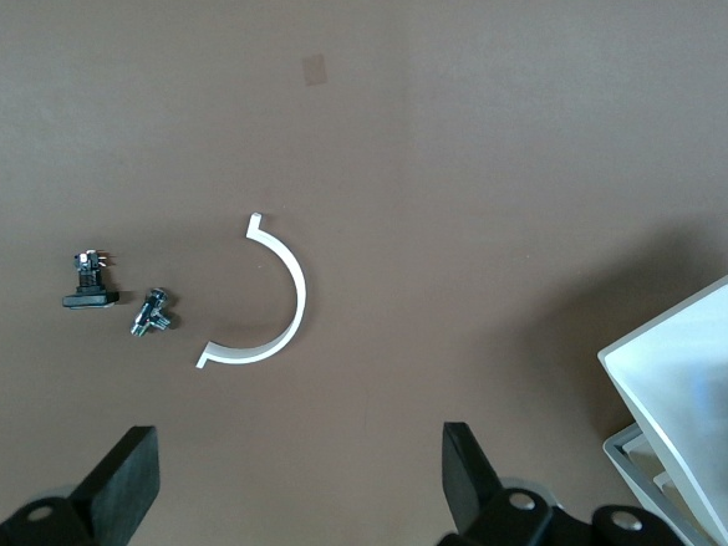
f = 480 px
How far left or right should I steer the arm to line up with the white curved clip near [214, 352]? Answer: Something like 131mm left.
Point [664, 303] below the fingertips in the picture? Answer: No.
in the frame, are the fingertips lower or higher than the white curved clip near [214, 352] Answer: In the frame, the fingertips appear lower than the white curved clip near [214, 352].
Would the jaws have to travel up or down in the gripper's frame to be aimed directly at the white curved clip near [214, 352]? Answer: It's down.
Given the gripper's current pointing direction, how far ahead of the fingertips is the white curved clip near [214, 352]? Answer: Something like 399mm.
